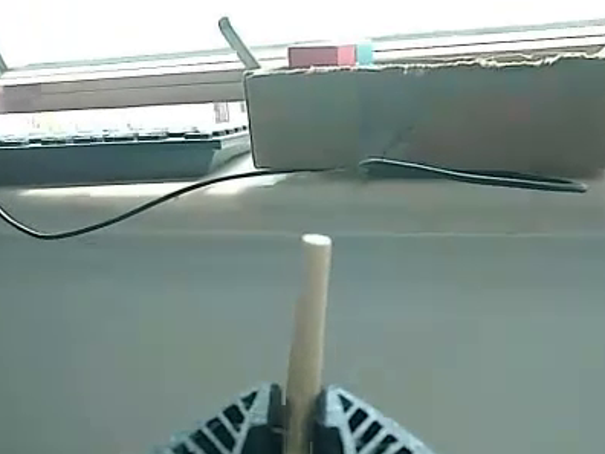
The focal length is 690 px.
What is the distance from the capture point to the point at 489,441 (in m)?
0.397

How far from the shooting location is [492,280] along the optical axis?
36.7 centimetres

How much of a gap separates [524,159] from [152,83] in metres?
0.615

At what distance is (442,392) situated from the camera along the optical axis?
1.304ft

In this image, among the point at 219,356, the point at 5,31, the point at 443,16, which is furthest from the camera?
the point at 5,31

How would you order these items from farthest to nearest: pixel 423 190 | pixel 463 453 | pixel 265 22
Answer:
1. pixel 265 22
2. pixel 463 453
3. pixel 423 190

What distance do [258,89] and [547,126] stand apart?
5.70 inches

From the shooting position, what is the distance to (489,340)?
378mm

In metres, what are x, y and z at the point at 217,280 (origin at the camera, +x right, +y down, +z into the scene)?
(-0.052, 0.033, 0.422)

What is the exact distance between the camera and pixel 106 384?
475 mm

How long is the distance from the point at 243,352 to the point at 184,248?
0.075m

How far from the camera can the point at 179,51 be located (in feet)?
2.777

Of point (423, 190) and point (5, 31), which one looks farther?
point (5, 31)

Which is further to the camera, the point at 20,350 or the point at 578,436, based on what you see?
the point at 20,350

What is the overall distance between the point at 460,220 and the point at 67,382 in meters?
0.304

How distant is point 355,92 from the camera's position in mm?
344

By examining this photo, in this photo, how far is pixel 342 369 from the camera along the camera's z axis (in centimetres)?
41.4

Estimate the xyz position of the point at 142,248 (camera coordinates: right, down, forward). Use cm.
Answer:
(-9.9, 1.4, 43.2)

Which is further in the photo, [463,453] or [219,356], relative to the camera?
[219,356]

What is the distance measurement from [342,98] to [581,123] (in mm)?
113

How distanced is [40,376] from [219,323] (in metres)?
0.153

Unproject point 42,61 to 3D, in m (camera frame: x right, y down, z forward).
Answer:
(-0.332, -0.210, 0.913)

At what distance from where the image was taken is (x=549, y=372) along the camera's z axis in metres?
0.373
